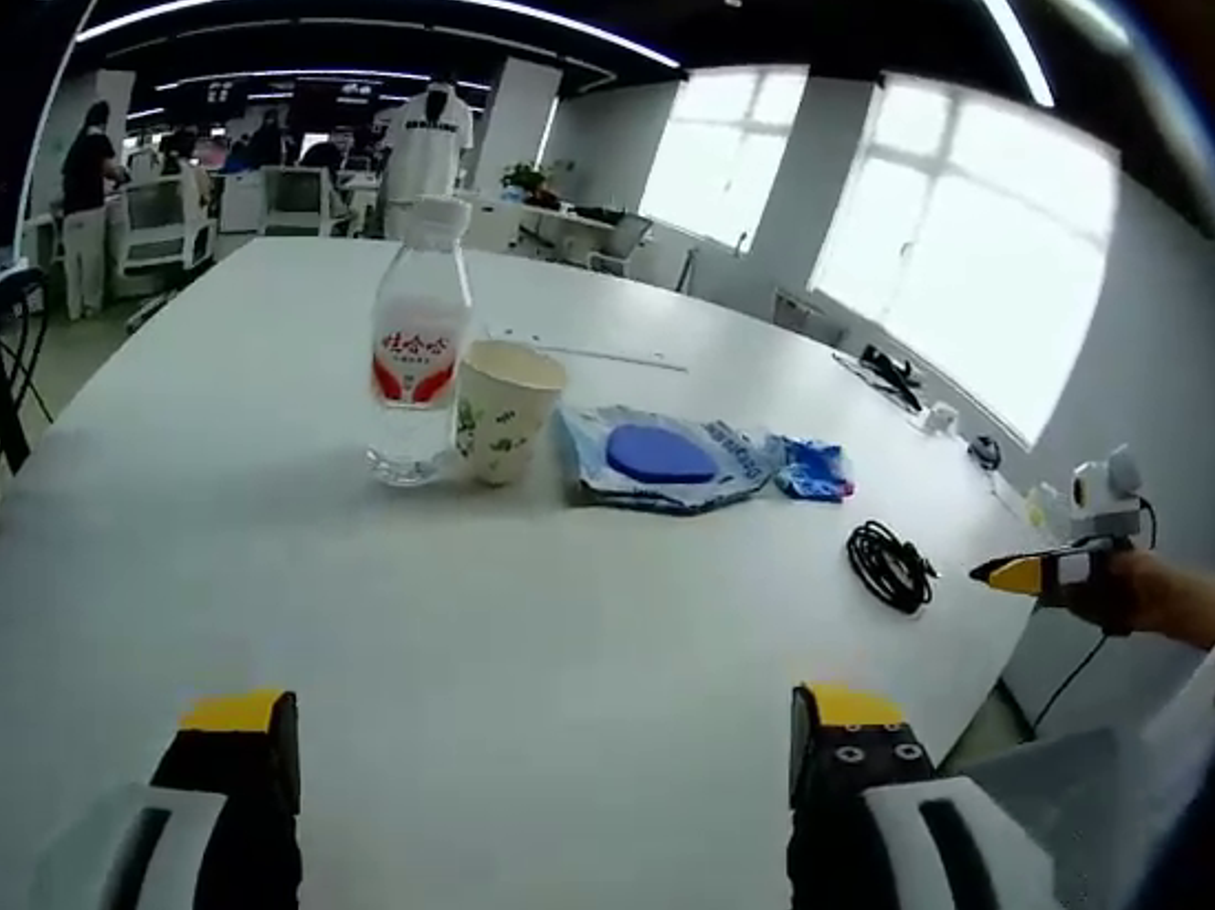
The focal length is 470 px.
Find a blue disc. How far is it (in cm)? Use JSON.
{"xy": [654, 456], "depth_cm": 38.1}
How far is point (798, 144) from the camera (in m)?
2.352
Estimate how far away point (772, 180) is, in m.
2.704
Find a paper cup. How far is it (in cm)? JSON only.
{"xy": [509, 383], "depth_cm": 26.4}
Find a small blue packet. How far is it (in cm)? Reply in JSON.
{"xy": [743, 460], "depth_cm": 41.4}
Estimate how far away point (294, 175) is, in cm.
177.1
